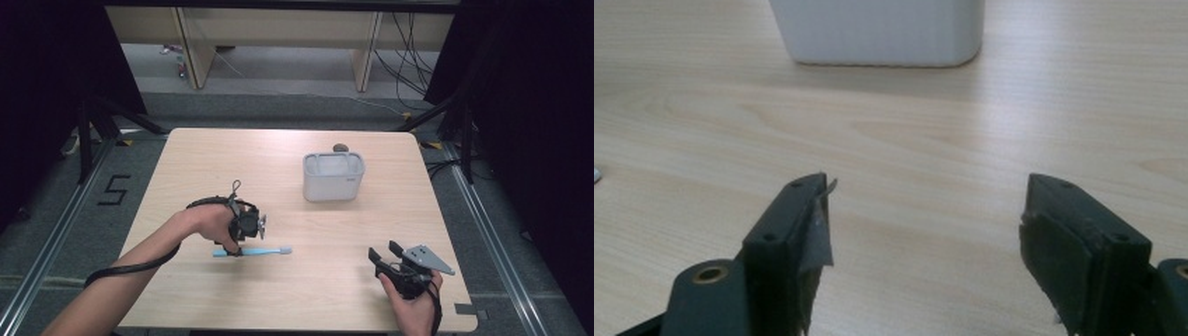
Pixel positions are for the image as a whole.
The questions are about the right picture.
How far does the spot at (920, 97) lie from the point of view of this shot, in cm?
23.8 cm
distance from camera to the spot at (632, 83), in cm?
30.9 cm
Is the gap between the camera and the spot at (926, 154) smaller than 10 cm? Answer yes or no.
no
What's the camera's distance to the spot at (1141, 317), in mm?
67 mm
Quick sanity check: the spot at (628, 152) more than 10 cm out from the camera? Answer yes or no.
yes
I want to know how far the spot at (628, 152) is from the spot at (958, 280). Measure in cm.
21.5 cm
